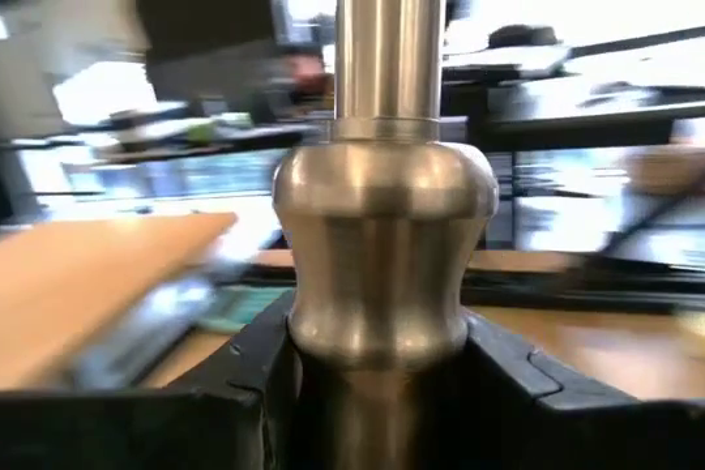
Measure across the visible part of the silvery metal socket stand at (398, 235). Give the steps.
True size: about 3.5 cm
Edges: (286, 235), (479, 235)
Size in pixels = 479 - 286 = 193 px
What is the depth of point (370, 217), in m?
0.070
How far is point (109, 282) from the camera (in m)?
0.746
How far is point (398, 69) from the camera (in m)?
0.072
